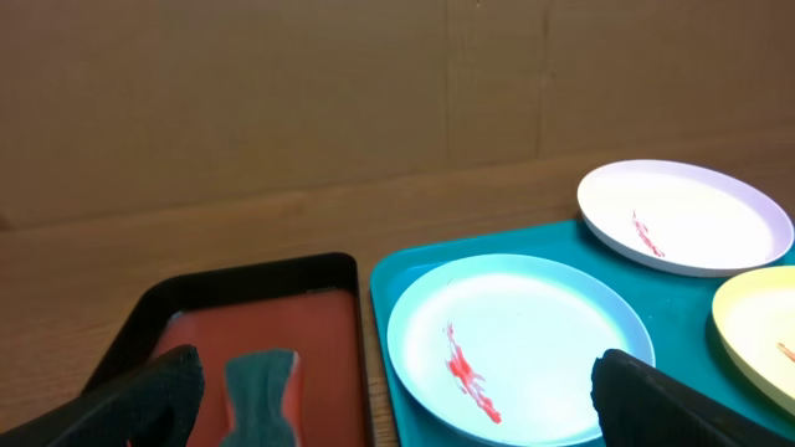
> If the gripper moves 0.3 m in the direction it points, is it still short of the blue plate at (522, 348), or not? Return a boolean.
false
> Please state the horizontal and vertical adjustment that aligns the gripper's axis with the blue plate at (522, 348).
right 0.094 m, down 0.146 m
